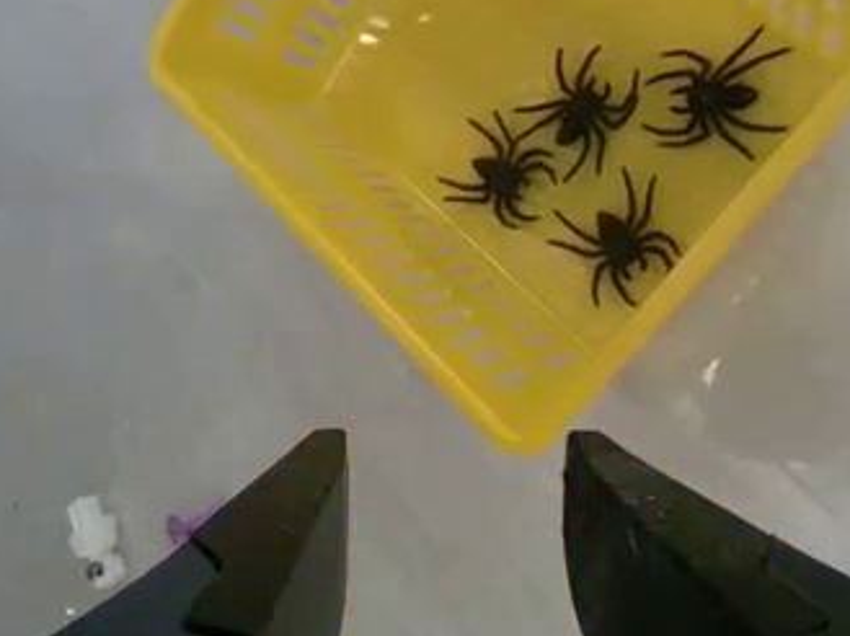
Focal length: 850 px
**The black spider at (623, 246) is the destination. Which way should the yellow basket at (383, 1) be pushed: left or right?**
Right.

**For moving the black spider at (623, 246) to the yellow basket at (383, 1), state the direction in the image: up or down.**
Up.

